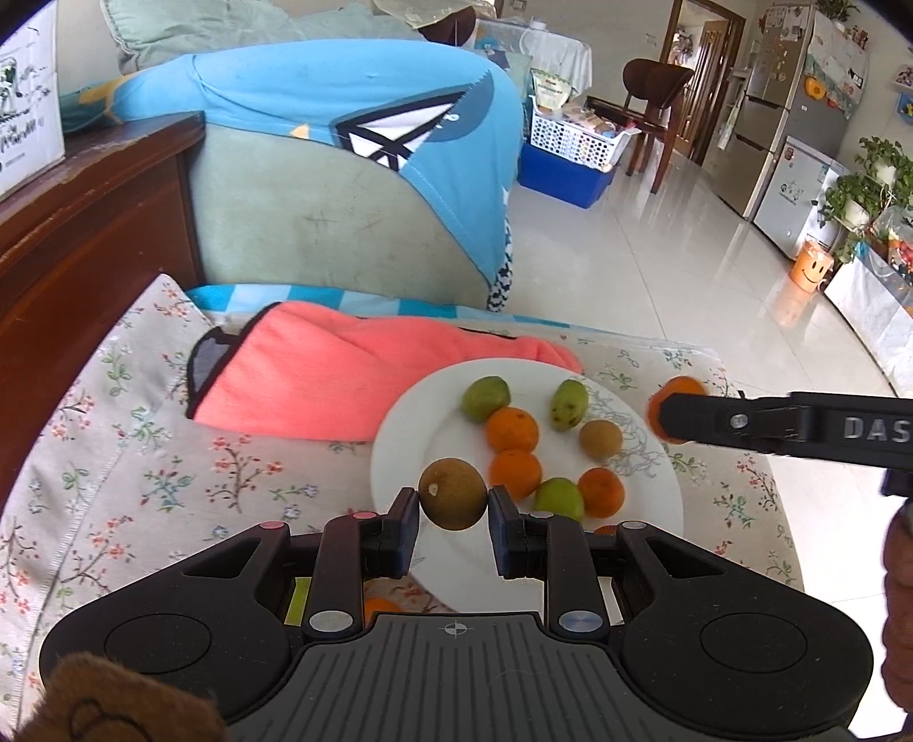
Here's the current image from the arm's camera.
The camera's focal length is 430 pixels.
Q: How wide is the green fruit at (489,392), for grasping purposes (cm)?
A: 2.4
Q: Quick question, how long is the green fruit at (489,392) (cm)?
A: 3.5
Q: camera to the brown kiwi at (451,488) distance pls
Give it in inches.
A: 5.6
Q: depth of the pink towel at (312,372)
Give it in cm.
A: 27.7
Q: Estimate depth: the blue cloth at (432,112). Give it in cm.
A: 28.6
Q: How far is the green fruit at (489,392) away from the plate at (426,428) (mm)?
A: 48
